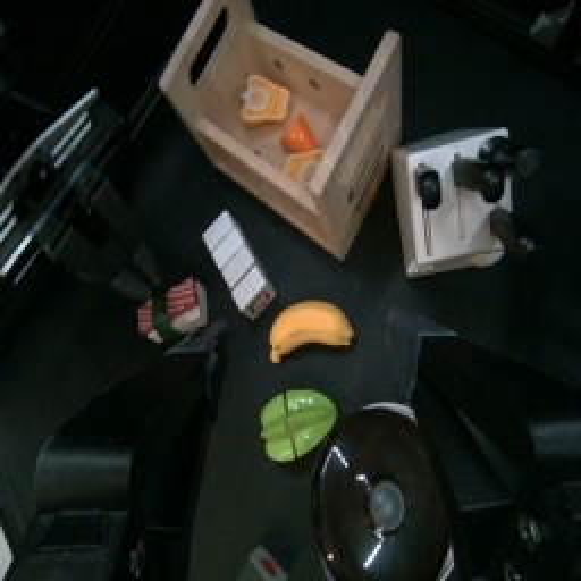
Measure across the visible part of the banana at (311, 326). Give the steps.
True size ≈ 8.5 cm
Edge pixels: (268, 338), (345, 318)
Size in pixels = √((345 − 268)² + (338 − 318)²) = 80 px
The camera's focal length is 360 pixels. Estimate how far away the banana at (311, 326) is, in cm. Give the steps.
Distance from the camera = focal length × true size / size in pixels = 360 × 8.5 / 80 = 38.2 cm
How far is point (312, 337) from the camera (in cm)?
37.5
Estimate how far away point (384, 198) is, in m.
0.409
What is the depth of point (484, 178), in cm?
21.4
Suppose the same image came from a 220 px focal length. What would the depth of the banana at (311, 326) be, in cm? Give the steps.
Distance from the camera = focal length × true size / size in pixels = 220 × 8.5 / 80 = 23.4 cm
